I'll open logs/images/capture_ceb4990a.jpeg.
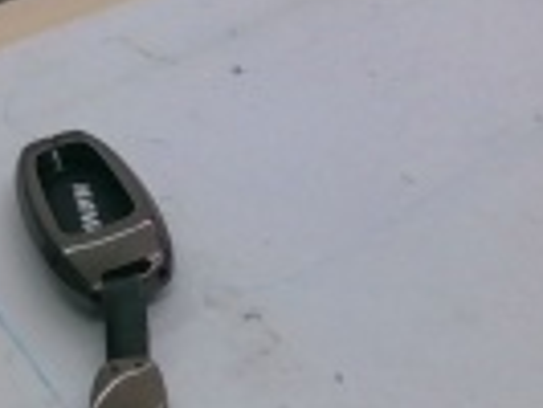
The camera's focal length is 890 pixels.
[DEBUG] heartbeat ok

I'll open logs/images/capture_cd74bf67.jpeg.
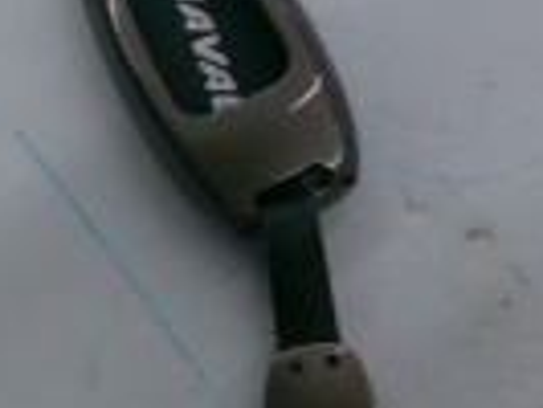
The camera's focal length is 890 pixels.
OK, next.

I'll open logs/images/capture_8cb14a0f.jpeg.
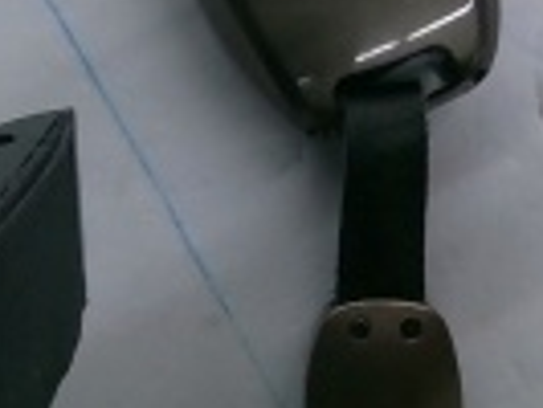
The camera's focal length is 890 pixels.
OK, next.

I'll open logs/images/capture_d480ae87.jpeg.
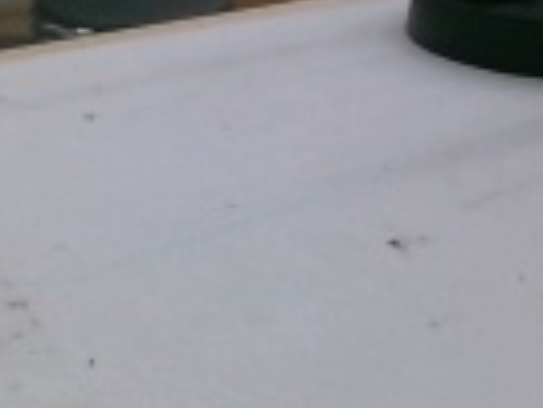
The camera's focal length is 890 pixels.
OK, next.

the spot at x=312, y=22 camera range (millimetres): 510
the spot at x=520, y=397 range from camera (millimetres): 215
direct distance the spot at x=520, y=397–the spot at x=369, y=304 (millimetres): 51
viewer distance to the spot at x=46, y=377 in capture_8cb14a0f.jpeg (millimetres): 89
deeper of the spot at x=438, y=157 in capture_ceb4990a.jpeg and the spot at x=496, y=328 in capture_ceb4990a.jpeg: spot at x=438, y=157 in capture_ceb4990a.jpeg
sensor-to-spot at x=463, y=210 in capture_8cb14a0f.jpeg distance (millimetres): 129
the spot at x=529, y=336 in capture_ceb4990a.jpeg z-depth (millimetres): 266
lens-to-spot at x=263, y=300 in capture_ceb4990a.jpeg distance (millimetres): 282
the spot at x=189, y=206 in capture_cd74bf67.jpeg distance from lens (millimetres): 186
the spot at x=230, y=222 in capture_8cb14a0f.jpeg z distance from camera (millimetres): 130
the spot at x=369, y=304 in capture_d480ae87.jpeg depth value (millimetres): 250
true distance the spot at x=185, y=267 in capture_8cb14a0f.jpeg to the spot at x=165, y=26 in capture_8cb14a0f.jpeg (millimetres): 36
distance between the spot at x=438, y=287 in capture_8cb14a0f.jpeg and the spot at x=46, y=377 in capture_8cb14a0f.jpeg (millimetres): 61
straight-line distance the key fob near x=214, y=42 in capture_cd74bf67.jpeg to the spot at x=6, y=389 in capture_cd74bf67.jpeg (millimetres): 81
